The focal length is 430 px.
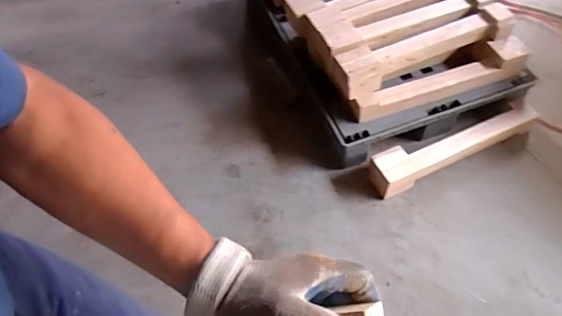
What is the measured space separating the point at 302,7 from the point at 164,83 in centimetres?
63.2

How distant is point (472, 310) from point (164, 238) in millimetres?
1119

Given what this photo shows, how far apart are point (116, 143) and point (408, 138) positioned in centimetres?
128.6

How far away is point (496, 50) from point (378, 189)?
2.119 feet

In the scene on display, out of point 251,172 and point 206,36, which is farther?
point 206,36

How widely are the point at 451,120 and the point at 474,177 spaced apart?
0.696 feet

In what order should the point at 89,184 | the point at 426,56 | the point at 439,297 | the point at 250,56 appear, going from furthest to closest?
the point at 250,56
the point at 426,56
the point at 439,297
the point at 89,184

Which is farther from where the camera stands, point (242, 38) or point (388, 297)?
point (242, 38)

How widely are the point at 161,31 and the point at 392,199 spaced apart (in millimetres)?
1294

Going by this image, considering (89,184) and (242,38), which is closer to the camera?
(89,184)

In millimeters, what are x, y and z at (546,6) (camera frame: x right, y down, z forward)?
(1293, -734, 1998)

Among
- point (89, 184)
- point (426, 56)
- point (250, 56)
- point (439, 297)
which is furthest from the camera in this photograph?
point (250, 56)

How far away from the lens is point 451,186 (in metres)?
1.412

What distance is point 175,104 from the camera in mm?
1685

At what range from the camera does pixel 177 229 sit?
1.206ft

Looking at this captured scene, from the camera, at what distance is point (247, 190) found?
1.432 meters

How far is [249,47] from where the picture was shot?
5.992 ft

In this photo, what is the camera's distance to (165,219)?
0.367 metres

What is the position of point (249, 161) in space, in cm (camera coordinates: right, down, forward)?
(-10.8, 0.9, 150.2)

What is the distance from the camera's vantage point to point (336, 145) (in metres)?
1.416

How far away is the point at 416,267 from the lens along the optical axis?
1302mm

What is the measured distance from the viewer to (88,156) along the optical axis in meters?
0.363

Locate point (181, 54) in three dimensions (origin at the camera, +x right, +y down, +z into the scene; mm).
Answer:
(-434, -453, 1904)
